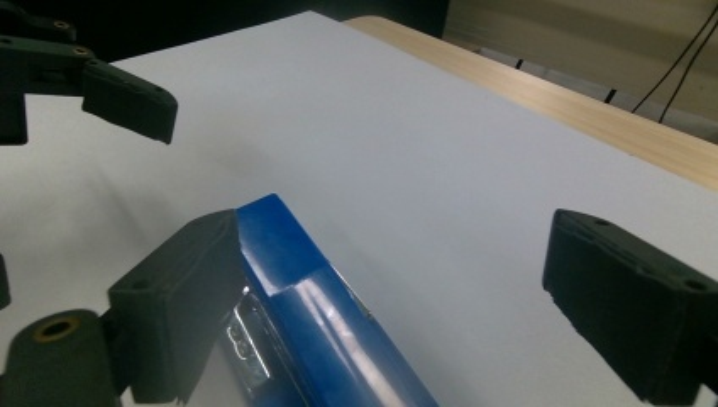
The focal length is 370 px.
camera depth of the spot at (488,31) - 138 centimeters
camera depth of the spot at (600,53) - 116 centimeters
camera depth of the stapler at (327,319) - 11 centimeters
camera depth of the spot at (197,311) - 7 centimeters
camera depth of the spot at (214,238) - 8 centimeters
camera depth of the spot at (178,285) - 6 centimeters
